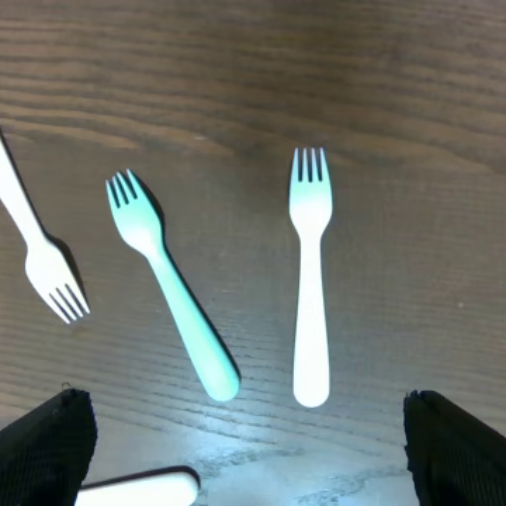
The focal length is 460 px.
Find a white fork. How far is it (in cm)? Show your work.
Position in the image: (311, 182)
Endpoints: (311, 149), (311, 406)
Size in the image = 406 - 149 = 257 px
Real size ≈ 16.0 cm
Depth = focal length * real size / size in the image = 460 * 16.0 / 257 = 28.6 cm
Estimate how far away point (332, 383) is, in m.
0.286
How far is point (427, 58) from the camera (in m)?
0.285
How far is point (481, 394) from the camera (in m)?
0.280
